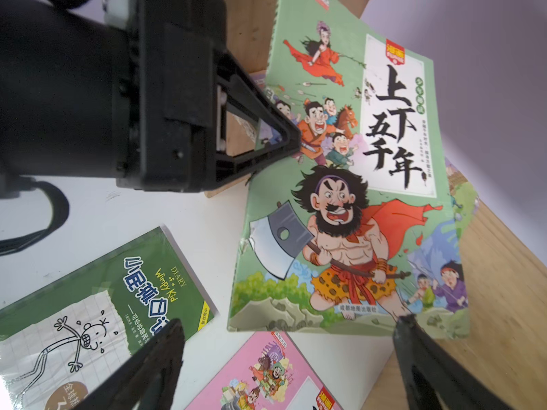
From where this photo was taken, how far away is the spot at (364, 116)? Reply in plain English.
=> The spot at (364, 116) is at a depth of 18.9 cm.
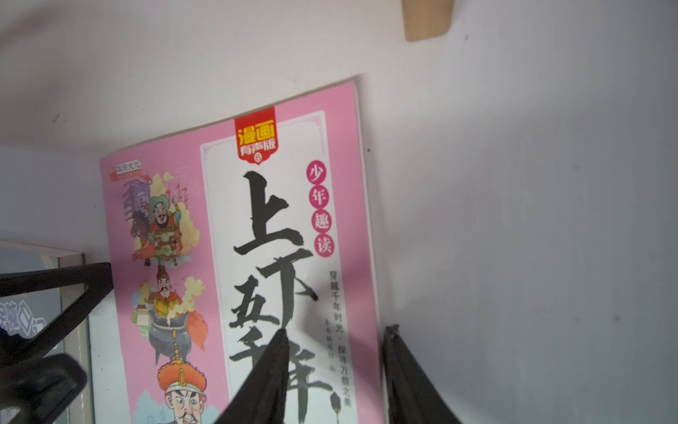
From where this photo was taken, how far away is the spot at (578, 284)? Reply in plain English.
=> The spot at (578, 284) is at a depth of 7.3 cm.
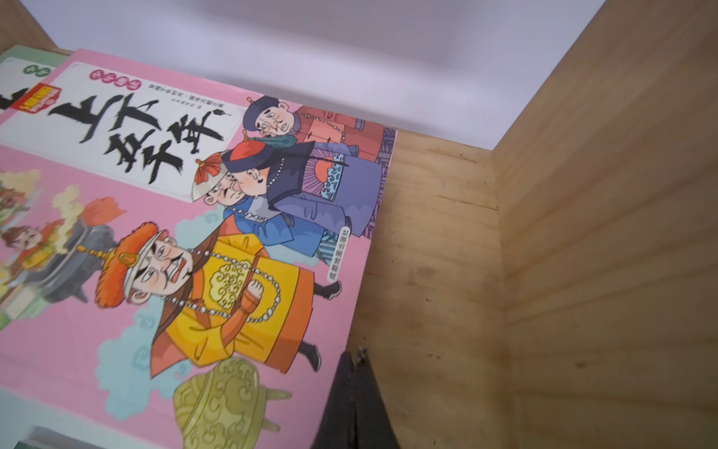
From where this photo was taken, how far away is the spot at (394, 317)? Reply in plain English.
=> The spot at (394, 317) is at a depth of 14.4 cm.
